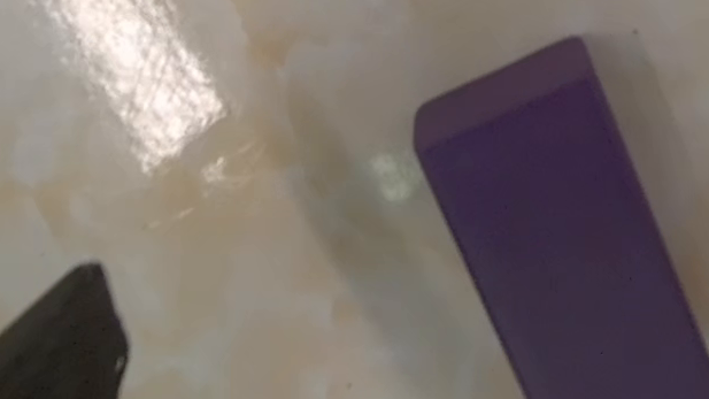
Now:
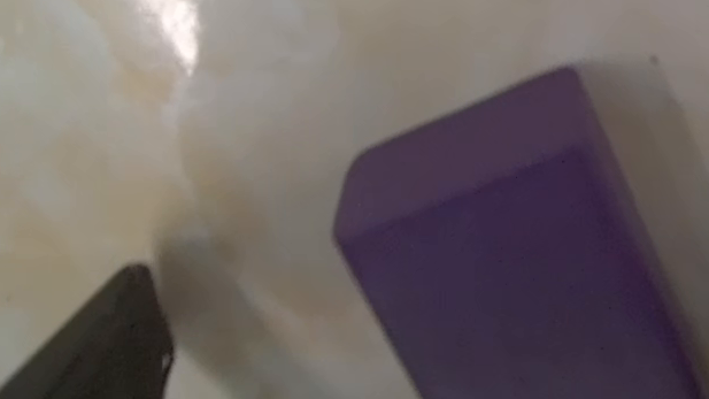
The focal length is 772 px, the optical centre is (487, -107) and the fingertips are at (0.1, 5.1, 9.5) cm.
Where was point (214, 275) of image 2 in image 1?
[307, 205]
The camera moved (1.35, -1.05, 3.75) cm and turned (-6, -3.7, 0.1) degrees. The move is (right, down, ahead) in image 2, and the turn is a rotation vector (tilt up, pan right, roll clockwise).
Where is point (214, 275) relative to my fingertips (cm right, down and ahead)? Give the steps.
Same point in image 1: (307, 205)
Lens distortion: small
Without the rotation = (307, 205) rotated by (6, 3.7, -0.1) degrees = (365, 111)
Shift in y = 111 - 275 = -164 px
Pixels from centre = 111 - (-107) = 218 px
Depth = (focal length × move down - pixels from centre × move ahead) / shift = (772 × (-1.05) - 218 × 3.75) / (-164) = (-810.6 - 817.5) / (-164) = -1628.1 / (-164) = 9.9 cm
Right of the camera ≈ -3.5 cm
Down from the camera ≈ 4.6 cm
Offset = (right, down, depth) - fingertips = (-3.5, 4.6, 9.9) - (0.1, 5.1, 9.5) = (-3.6, -0.5, 0.4) cm
Would closing now pinch that exact spot? maybe
